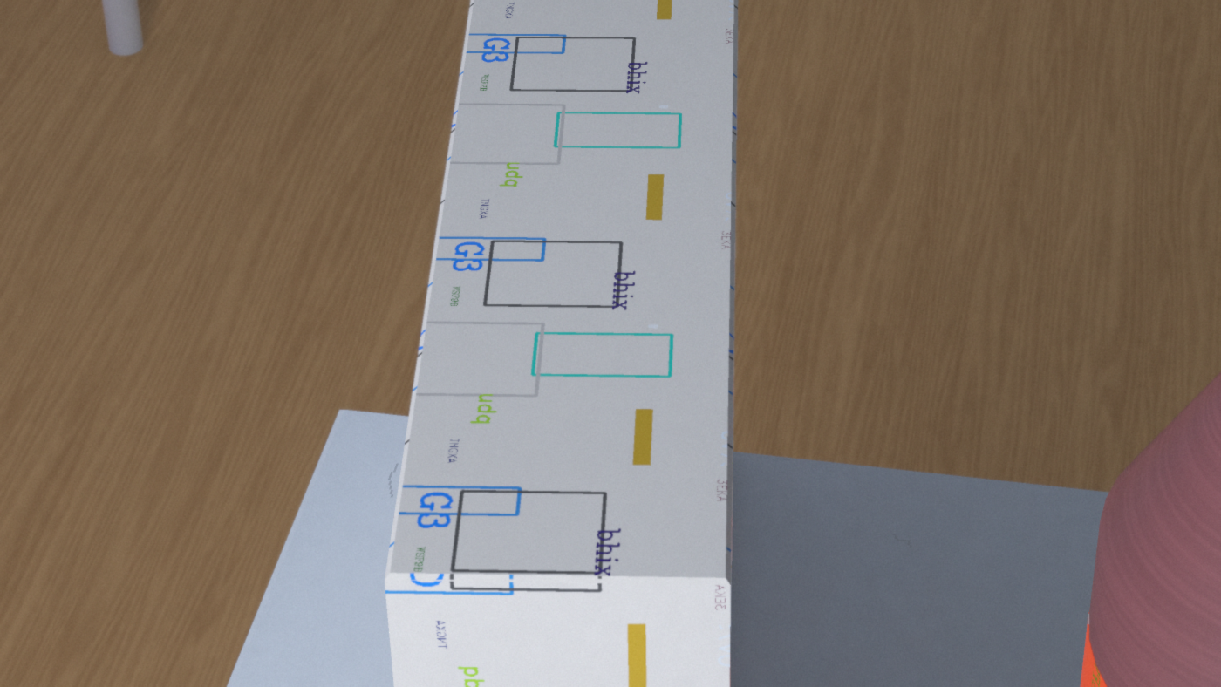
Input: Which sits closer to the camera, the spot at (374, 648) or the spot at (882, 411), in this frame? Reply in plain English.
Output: The spot at (374, 648) is nearer the lens.
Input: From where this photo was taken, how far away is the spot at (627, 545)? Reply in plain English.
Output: The camera is 0.45 m from the spot at (627, 545).
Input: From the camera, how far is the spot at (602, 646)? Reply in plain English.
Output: About 0.45 m from the camera.
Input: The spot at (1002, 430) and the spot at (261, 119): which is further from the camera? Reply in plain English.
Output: The spot at (261, 119) is the farther one.
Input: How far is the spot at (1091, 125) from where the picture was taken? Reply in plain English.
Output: Roughly 2.29 m.
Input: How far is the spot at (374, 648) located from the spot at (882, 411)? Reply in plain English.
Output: I'd say 1.39 m.
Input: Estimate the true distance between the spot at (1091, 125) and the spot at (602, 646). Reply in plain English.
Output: 1.89 m or so.
